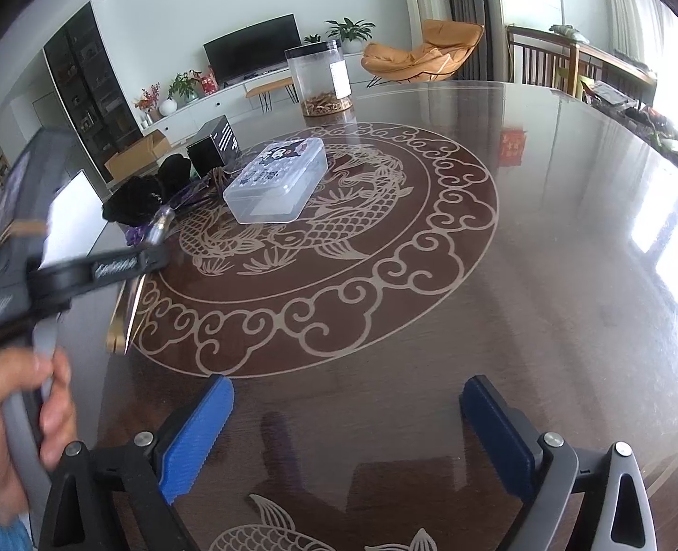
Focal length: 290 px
Checking point (550, 216) against point (176, 225), the one with less depth is point (550, 216).
In this photo, of point (325, 228) and point (237, 503), the one closer to the camera is point (237, 503).
The camera depth at point (170, 448) is 6.0 cm.
In camera coordinates, point (338, 440) has a depth of 11.5 cm.
As far as I can tell, point (517, 280) is 15.0 cm from the camera.
